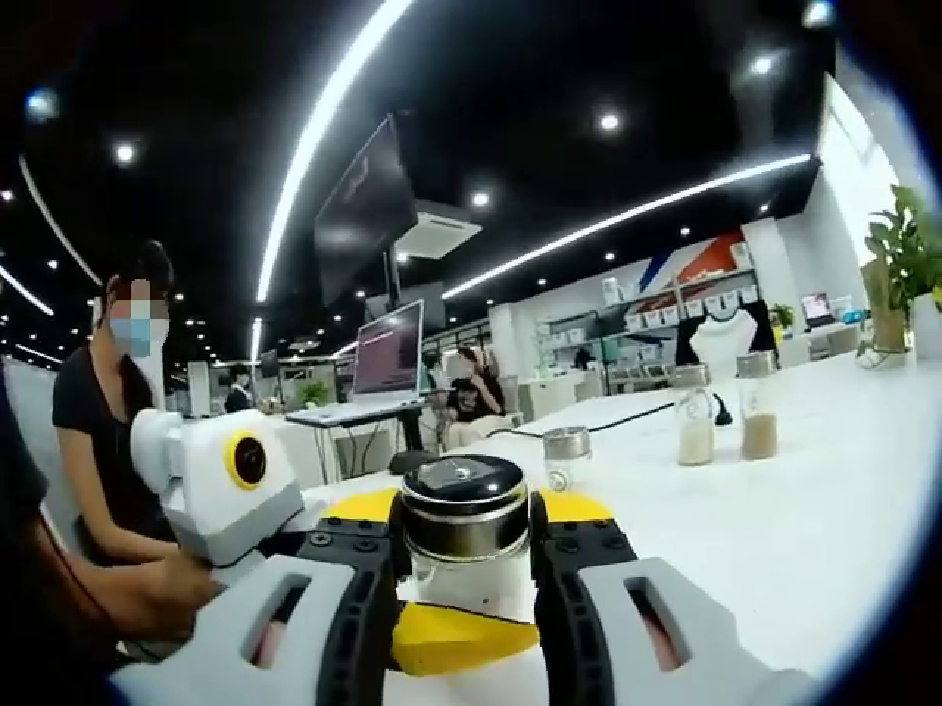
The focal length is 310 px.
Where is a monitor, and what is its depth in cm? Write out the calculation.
Position in the image: (390, 350)
Edge pixels: (385, 391), (391, 311)
Apparent size = √((391 - 385)² + (391 - 311)²) = 80 px
Real size ≈ 21.7 cm
Depth = focal length · real size / apparent size = 310 · 21.7 / 80 = 84.1 cm
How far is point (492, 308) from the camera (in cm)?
637.8
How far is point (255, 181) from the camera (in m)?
2.060
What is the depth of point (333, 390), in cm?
515.6
